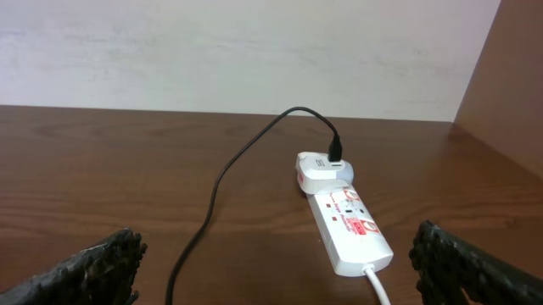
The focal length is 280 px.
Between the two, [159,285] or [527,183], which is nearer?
[159,285]

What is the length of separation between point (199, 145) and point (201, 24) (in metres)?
0.232

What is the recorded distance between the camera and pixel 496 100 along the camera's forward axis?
58.7 centimetres

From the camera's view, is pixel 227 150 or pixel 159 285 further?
pixel 227 150

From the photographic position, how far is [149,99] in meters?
0.578

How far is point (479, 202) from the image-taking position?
16.25 inches

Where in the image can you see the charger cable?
(215, 191)

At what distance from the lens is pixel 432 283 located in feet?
0.279

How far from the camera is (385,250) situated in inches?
11.24

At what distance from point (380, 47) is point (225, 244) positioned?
516mm

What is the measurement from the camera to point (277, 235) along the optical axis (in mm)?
323

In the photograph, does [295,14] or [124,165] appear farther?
[295,14]

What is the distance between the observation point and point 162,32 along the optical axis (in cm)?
51.9

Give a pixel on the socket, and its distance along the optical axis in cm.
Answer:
(349,224), 31.0 cm

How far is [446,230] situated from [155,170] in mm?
412

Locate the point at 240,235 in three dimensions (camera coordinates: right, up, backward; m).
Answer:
(-0.033, -0.098, -0.318)

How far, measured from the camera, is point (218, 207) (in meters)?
0.357

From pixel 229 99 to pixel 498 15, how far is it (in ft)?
1.978

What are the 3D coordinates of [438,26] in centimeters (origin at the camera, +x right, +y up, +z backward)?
(35.9, 26.5, -57.8)
